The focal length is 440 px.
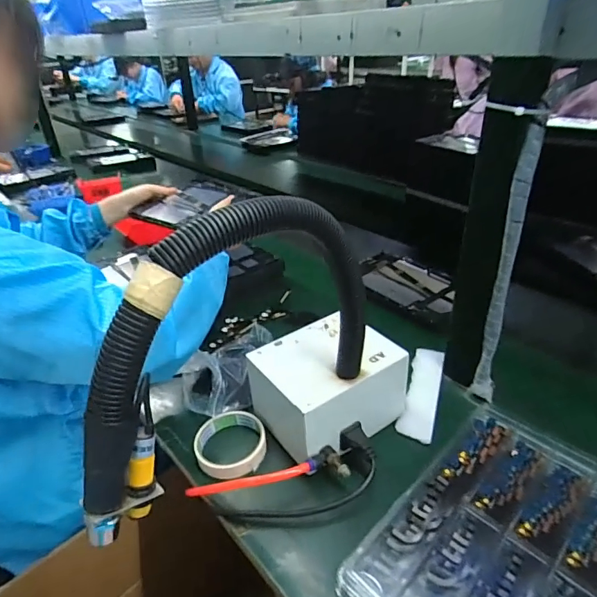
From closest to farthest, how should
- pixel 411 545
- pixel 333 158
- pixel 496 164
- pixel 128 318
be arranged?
pixel 128 318, pixel 411 545, pixel 496 164, pixel 333 158

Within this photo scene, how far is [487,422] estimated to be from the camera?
514 millimetres

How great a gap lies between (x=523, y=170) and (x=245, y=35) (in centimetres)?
54.0

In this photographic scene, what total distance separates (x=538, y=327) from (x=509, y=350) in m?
0.29

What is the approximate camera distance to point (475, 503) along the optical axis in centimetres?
44.0

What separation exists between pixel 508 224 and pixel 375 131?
3.713 ft

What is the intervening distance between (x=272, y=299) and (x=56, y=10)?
4.211 feet

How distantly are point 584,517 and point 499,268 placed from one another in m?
0.26

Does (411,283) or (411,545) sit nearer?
(411,545)

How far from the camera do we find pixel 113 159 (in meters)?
1.87

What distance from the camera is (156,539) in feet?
3.21

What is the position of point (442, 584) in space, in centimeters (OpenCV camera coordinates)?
(12.6, 25.0, 38.2)

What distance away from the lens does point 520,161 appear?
0.44m

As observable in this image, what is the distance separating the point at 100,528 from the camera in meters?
0.30

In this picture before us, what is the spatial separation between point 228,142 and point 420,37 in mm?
2416

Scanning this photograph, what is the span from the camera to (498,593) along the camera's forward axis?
371 millimetres

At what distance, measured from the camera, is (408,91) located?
135.6 centimetres

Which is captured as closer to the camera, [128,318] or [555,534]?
[128,318]

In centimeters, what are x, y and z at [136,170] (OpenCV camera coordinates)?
(-68.9, -54.7, 186.6)

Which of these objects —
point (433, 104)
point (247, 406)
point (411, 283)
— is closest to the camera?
point (247, 406)

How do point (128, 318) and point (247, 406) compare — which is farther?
point (247, 406)

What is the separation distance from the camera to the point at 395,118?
1.42 m

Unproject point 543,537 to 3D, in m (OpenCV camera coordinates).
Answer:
(0.228, 0.223, 0.409)
